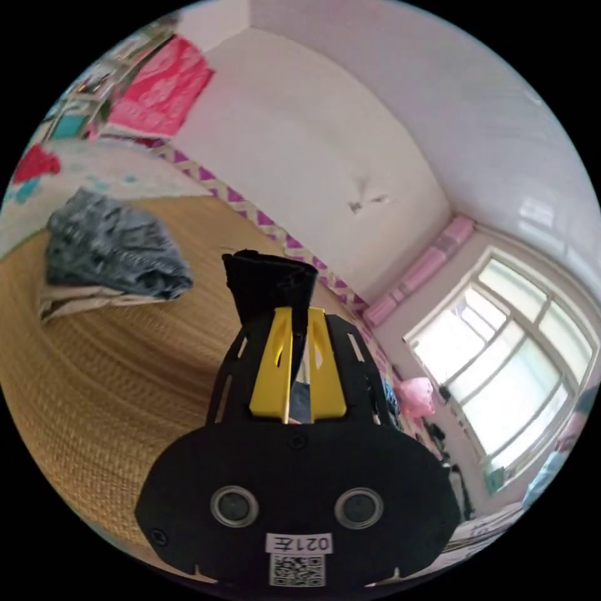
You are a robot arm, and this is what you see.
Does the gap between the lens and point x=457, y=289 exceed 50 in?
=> yes
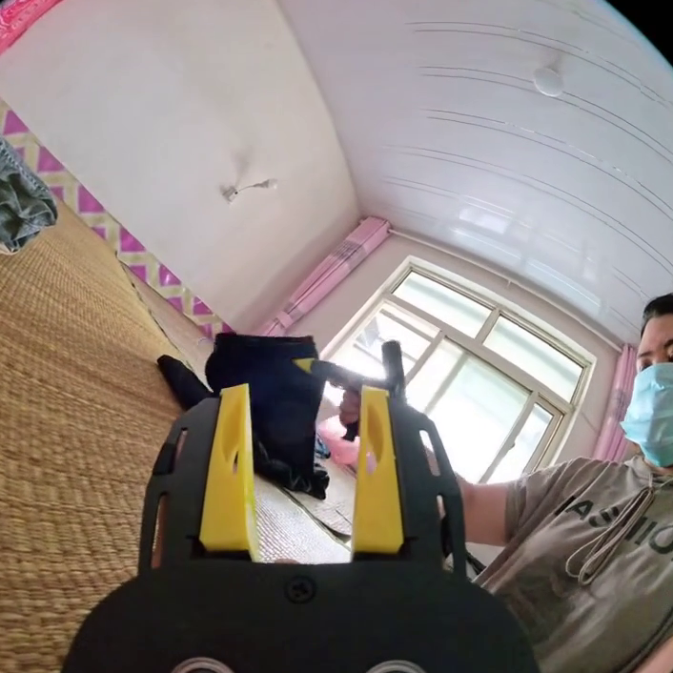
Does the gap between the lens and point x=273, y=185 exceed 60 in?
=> yes
